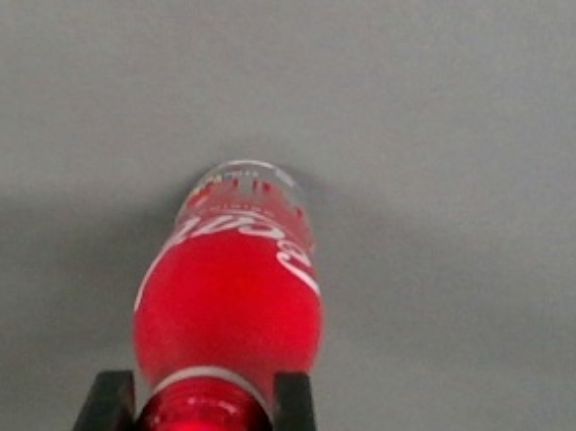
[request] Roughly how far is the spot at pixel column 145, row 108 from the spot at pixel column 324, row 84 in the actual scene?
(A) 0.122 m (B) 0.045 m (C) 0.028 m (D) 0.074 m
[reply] D
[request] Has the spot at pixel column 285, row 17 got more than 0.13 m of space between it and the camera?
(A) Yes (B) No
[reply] A
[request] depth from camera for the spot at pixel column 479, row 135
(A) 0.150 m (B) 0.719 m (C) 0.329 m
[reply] C
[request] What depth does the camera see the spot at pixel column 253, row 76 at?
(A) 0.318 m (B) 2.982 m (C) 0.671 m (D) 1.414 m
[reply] A
